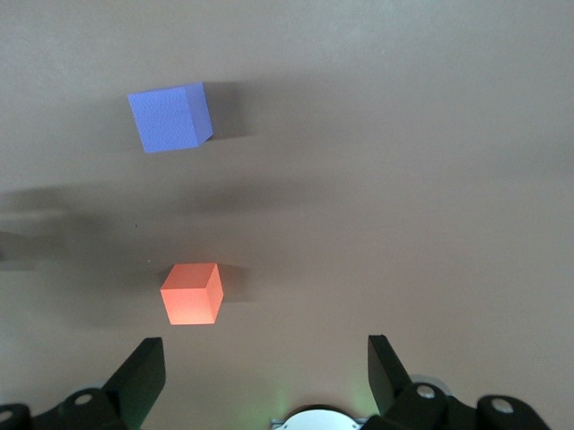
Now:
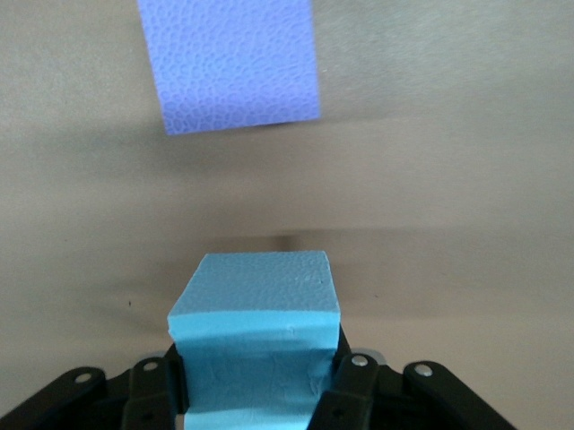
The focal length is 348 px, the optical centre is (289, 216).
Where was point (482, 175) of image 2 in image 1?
[290, 153]
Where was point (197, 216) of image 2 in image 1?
[168, 173]
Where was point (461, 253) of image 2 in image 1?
[287, 189]
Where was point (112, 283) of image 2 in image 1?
[132, 206]
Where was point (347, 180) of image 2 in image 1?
[232, 156]
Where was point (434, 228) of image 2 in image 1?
[273, 177]
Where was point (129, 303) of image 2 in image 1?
[141, 215]
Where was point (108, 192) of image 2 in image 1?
[128, 163]
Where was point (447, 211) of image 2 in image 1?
[277, 169]
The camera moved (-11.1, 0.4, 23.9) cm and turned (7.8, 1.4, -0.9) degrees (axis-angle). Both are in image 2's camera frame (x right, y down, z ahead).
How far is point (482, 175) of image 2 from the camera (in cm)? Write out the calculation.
In image 1: (290, 153)
Lens distortion: small
Corrected for the turn = (290, 153) rotated by (-7.8, -1.4, 0.9) degrees = (282, 201)
Parallax in x = 282 - 482 = -200 px
Pixels from centre = 282 - 289 = -7 px
Depth = (focal length * move right - pixels from centre * move ahead) / parallax = (348 * (-11.1) - (-7) * 23.9) / (-200) = (-3862.8 - (-167.3)) / (-200) = -3695.5 / (-200) = 18.5 cm
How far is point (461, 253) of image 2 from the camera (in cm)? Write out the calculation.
In image 1: (287, 189)
Lens distortion: small
Corrected for the turn = (287, 189) rotated by (-7.8, -1.4, 0.9) degrees = (279, 236)
Parallax in x = 279 - 461 = -182 px
Pixels from centre = 279 - 289 = -10 px
Depth = (focal length * move right - pixels from centre * move ahead) / parallax = (348 * (-11.1) - (-10) * 23.9) / (-182) = (-3862.8 - (-239)) / (-182) = -3623.8 / (-182) = 19.9 cm
